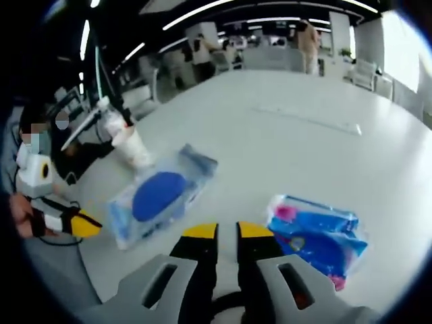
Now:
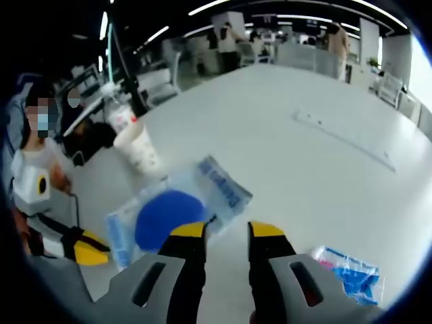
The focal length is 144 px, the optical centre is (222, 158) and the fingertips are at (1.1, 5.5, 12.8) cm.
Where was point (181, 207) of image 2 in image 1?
[167, 183]
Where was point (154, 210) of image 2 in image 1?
[147, 189]
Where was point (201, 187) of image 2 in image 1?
[182, 165]
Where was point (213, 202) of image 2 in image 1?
[191, 174]
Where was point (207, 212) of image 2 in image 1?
[187, 182]
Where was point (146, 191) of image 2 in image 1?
[139, 177]
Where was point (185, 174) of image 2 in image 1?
[169, 159]
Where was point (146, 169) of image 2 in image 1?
[139, 162]
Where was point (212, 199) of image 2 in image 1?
[190, 172]
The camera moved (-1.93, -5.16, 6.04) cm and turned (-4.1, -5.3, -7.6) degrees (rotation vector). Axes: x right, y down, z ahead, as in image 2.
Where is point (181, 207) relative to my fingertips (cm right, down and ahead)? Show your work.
In image 1: (167, 183)
Lens distortion: too large to triangulate
Depth by eye ≈ 17.2 cm
Right of the camera ≈ -5.3 cm
Down from the camera ≈ 6.3 cm
Offset = (right, down, depth) - fingertips = (-5.3, 6.3, 17.2) - (1.1, 5.5, 12.8) = (-6.4, 0.8, 4.4) cm
Between the fingers? no
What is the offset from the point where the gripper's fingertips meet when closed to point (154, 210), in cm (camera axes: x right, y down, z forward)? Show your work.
In image 1: (147, 189)
Lens distortion: too large to triangulate
Depth by eye ≈ 17.5 cm
Right of the camera ≈ -9.4 cm
Down from the camera ≈ 7.2 cm
Offset = (right, down, depth) - fingertips = (-9.4, 7.2, 17.5) - (1.1, 5.5, 12.8) = (-10.5, 1.7, 4.7) cm
Between the fingers? no
